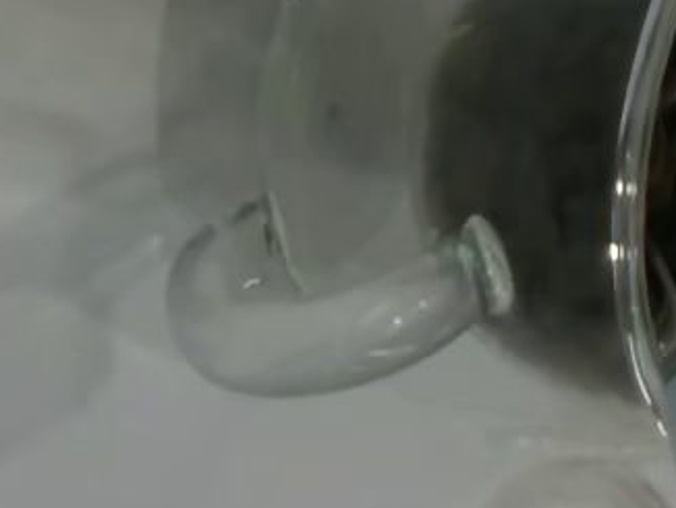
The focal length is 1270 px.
The spot at x=156, y=270 appears at a camera distance of 201 mm.
The spot at x=115, y=160 appears at a camera distance of 193 mm.
The spot at x=195, y=264 appears at a camera distance of 206 mm.
The spot at x=148, y=129 appears at a camera distance of 196 mm.
The spot at x=57, y=322 appears at a camera distance of 190 mm.
The spot at x=83, y=438 appears at a camera distance of 196 mm.
The direct distance between the spot at x=148, y=129 and the spot at x=119, y=453 works out to 52 mm.
In camera coordinates, the spot at x=119, y=453 has a depth of 201 mm.
